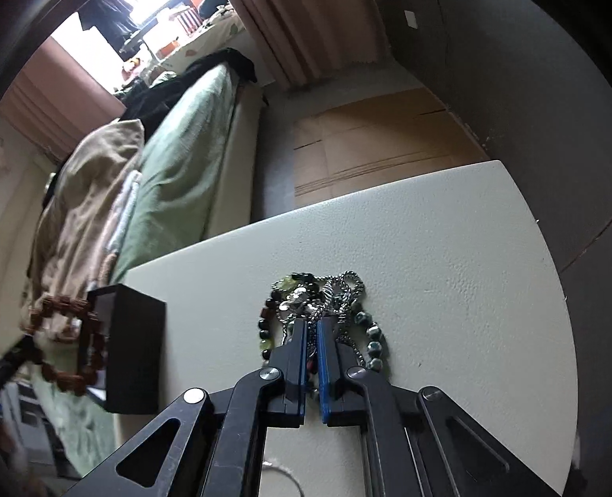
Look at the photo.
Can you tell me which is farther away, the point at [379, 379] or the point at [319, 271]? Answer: The point at [319, 271]
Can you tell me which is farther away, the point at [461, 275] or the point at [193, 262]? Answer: The point at [193, 262]
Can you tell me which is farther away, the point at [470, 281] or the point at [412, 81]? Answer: The point at [412, 81]
